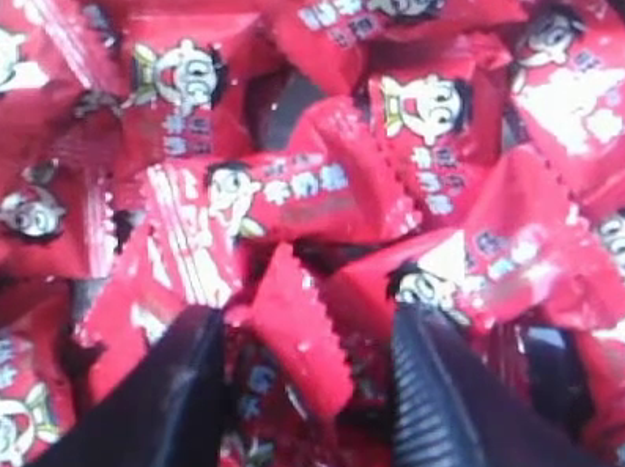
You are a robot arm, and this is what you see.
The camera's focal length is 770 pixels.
Input: Relative to my fingertips, how far to the side is the red candy near [617, 123]? Answer in a sentence.
Output: Laterally, the red candy near [617, 123] lies away from the gripper tips by 49mm to the right.
Input: Tell me the along-axis distance from the gripper's tips to the red candy near [617, 123]. Answer in a sentence.
Output: Ignoring sideways offset, the red candy near [617, 123] is ahead of the fingertips along the gripper's pointing direction by 15mm.
Input: In the camera's picture, would you move the gripper up or down to point at the red candy near [617, 123]? Answer in a sentence.
Output: As shown by the wrist cam, the gripper reaches the red candy near [617, 123] in aim by moving up.
